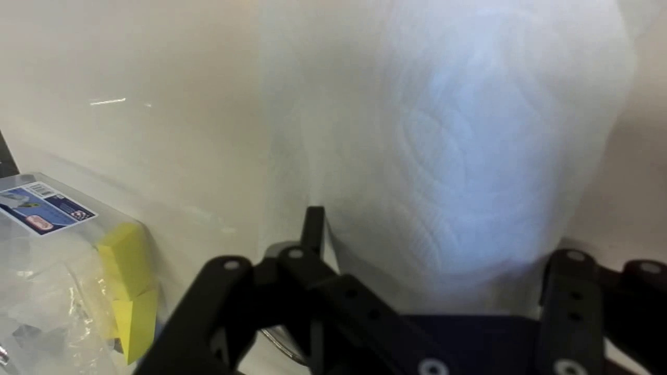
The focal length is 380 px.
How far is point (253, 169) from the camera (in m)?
0.223
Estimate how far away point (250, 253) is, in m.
0.263
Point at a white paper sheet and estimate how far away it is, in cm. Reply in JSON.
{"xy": [447, 130], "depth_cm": 13.5}
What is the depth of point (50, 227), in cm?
28.8
